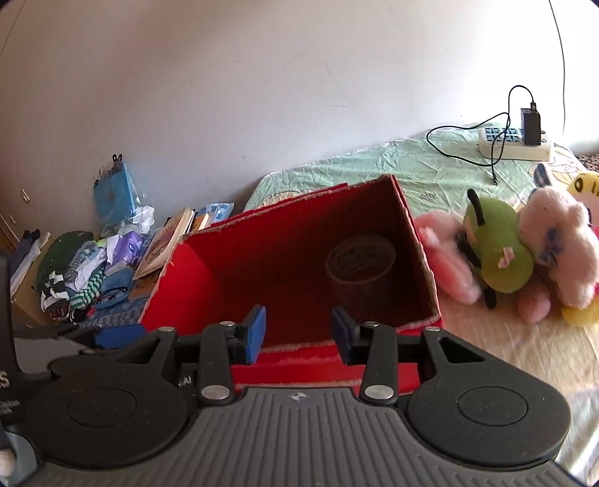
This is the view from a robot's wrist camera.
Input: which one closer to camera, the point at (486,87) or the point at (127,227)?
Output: the point at (486,87)
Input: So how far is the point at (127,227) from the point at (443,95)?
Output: 1004 mm
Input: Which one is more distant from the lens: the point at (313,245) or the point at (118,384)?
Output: the point at (313,245)
